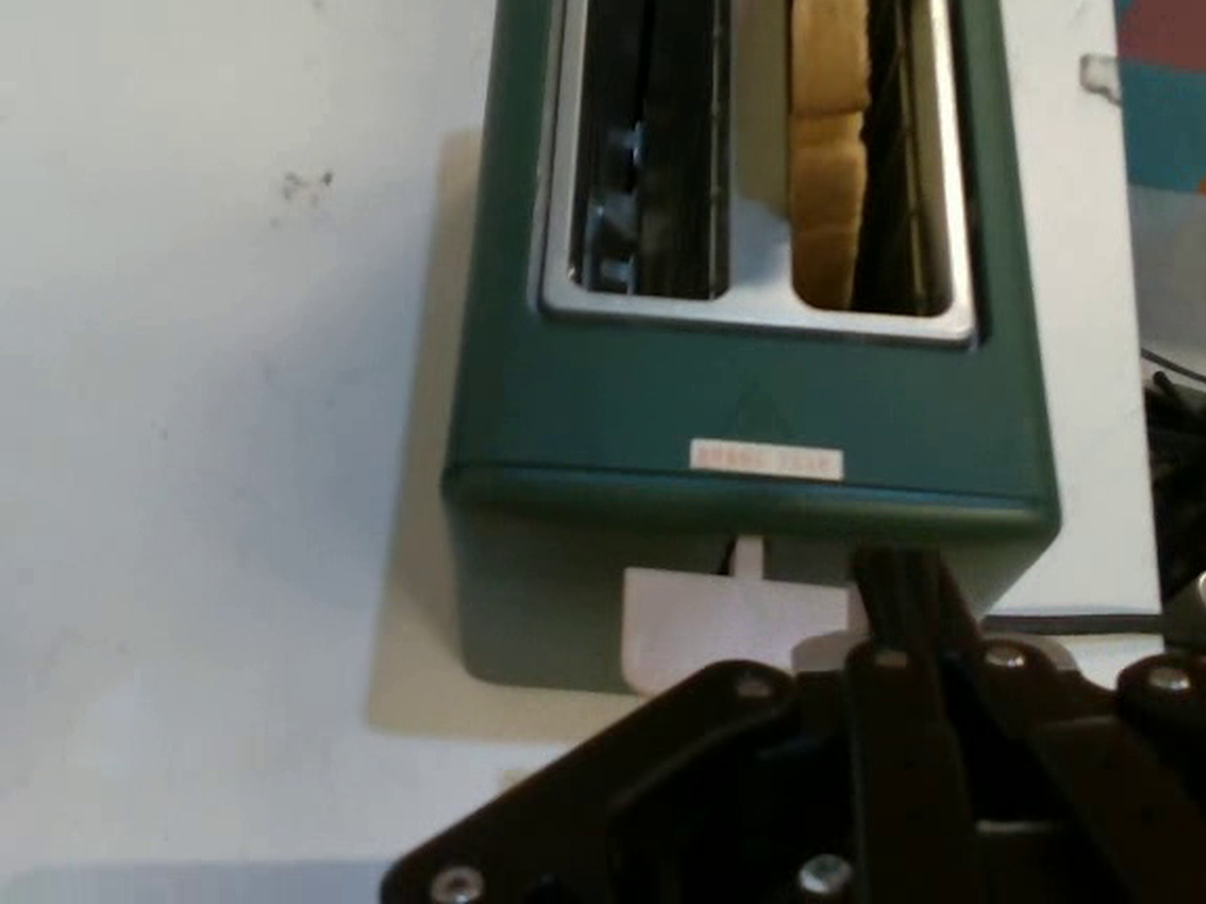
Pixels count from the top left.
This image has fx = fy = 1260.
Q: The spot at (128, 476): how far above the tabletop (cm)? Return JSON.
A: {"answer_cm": 0.0}
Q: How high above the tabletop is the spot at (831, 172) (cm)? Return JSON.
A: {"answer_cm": 17.1}
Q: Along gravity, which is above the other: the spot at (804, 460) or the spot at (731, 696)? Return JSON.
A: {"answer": "spot at (731, 696)"}
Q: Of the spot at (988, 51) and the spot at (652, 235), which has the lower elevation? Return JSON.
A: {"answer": "spot at (652, 235)"}
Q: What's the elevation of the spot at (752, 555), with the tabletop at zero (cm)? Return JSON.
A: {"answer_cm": 14.2}
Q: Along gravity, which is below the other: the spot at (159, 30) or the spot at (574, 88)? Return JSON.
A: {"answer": "spot at (159, 30)"}
